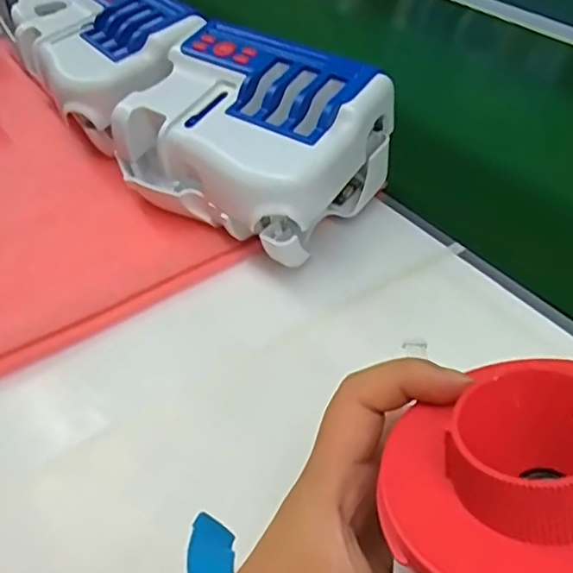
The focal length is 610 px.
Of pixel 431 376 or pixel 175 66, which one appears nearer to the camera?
pixel 431 376

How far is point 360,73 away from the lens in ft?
1.427

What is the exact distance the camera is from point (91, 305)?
0.423 m

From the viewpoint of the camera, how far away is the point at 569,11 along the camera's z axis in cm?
88.6

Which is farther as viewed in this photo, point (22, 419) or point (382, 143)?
point (382, 143)

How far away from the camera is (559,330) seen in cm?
40.8

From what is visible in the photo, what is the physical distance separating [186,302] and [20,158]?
0.813 ft

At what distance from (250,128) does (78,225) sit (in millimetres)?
163

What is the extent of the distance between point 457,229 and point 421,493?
3.122 feet

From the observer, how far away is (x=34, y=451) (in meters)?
0.353

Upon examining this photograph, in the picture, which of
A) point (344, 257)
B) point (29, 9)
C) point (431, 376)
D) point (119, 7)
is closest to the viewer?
point (431, 376)

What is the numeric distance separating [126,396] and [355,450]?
0.223 metres

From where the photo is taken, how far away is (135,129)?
46.2 cm

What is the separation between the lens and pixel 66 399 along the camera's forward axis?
377 mm

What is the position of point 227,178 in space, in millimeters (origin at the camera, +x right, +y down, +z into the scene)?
(-41, -75, 417)

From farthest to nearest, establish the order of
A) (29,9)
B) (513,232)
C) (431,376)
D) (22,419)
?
1. (513,232)
2. (29,9)
3. (22,419)
4. (431,376)

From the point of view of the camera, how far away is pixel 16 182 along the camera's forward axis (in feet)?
1.733

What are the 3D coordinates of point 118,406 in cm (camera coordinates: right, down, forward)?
(-10.5, 7.5, 37.8)

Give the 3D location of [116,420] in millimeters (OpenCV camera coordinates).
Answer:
(-105, 82, 372)

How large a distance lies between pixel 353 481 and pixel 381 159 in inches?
12.57

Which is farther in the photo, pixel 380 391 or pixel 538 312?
pixel 538 312

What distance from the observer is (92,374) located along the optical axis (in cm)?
39.0

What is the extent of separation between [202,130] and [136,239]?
10.2 centimetres
